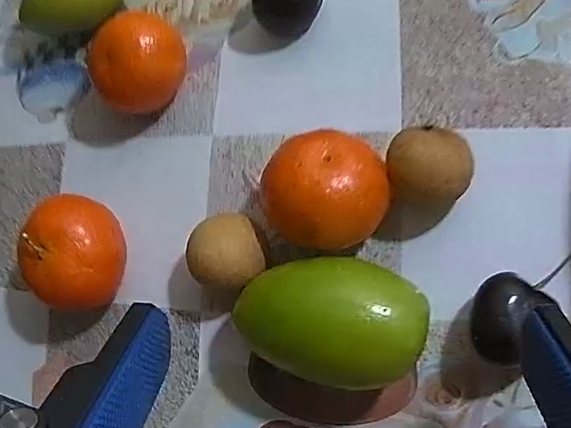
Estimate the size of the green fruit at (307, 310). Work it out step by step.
Physical size ≈ 5.2 cm
Edge pixels: (243, 289), (422, 349)
Size in the image = √((422 - 243)² + (349 - 289)²) = 189 px
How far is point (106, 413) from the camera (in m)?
0.080
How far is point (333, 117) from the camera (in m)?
0.187
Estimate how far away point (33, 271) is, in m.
0.157
